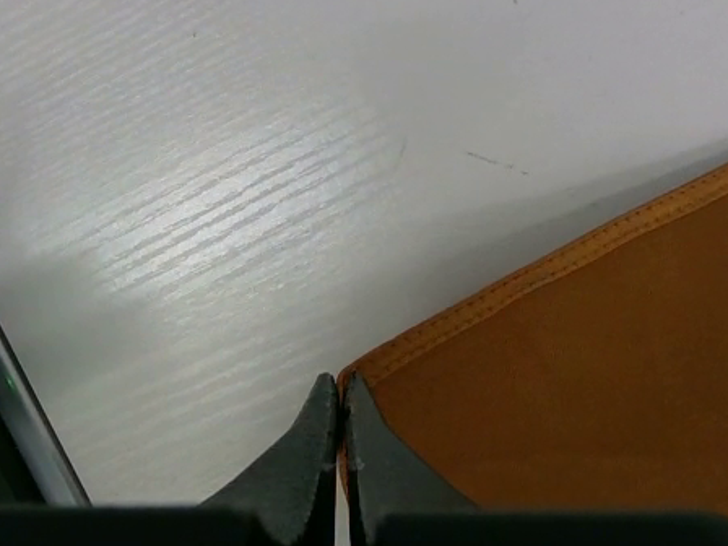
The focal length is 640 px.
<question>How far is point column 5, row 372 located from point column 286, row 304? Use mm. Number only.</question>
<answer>86</answer>
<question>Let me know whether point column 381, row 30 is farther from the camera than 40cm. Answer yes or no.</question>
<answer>no</answer>
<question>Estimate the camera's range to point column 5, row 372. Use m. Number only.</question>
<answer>0.184</answer>
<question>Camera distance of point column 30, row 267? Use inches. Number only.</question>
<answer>7.2</answer>
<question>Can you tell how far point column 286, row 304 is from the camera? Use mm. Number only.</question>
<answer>188</answer>
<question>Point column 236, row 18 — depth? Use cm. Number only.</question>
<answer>18.4</answer>
